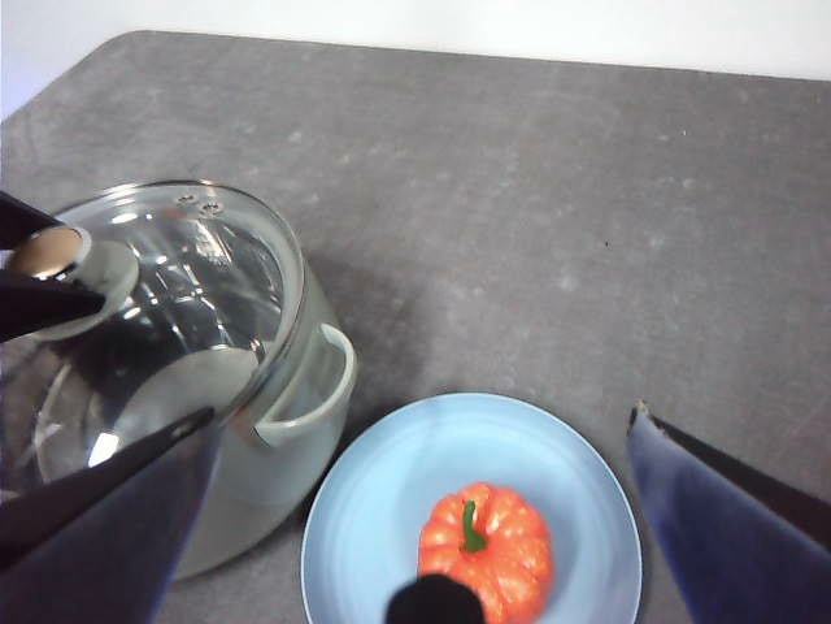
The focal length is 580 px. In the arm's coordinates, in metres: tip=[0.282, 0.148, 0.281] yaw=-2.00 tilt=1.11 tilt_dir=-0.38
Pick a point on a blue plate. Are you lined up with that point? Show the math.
Blue plate: pixel (446, 442)
Spot straight below the gripper: (452, 595)
Error right in the image ~ -0.007 m
Error up in the image ~ 0.136 m
Image right, in the arm's axes = (cos(yaw), sin(yaw)) = (cos(-2.00), sin(-2.00)) = (-0.416, -0.909)
Image up, in the arm's axes = (-sin(yaw), cos(yaw)) = (0.909, -0.416)
Move = error right * image right + error up * image up = -0.007 * (-0.416, -0.909) + 0.136 * (0.909, -0.416) = (0.127, -0.050) m
Target = tip + move = (0.282, 0.148) + (0.127, -0.050) = (0.409, 0.098) m
Distance to move = sqrt(0.127**2 + (-0.050)**2) = 0.136 m
Lined up (within 0.02 m)? 0.136 >= 0.02, so no
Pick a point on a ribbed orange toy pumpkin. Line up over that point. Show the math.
Ribbed orange toy pumpkin: pixel (486, 538)
Spot straight below the gripper: (452, 595)
Error right in the image ~ 0.015 m
Error up in the image ~ 0.051 m
Image right, in the arm's axes = (cos(yaw), sin(yaw)) = (cos(-2.00), sin(-2.00)) = (-0.416, -0.909)
Image up, in the arm's axes = (-sin(yaw), cos(yaw)) = (0.909, -0.416)
Move = error right * image right + error up * image up = 0.015 * (-0.416, -0.909) + 0.051 * (0.909, -0.416) = (0.040, -0.035) m
Target = tip + move = (0.282, 0.148) + (0.040, -0.035) = (0.322, 0.113) m
Distance to move = sqrt(0.040**2 + (-0.035)**2) = 0.053 m
Already lined up (within 0.02 m)? 0.053 >= 0.02, so no
